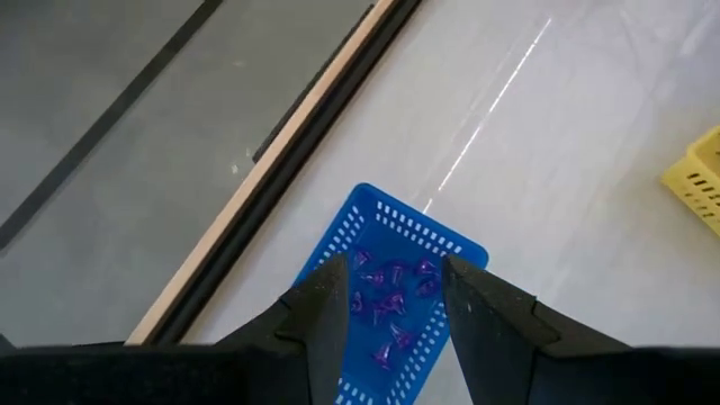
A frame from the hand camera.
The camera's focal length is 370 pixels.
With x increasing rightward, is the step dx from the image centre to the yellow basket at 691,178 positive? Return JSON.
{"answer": "yes"}
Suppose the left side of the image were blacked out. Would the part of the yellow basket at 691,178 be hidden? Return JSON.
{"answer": "no"}
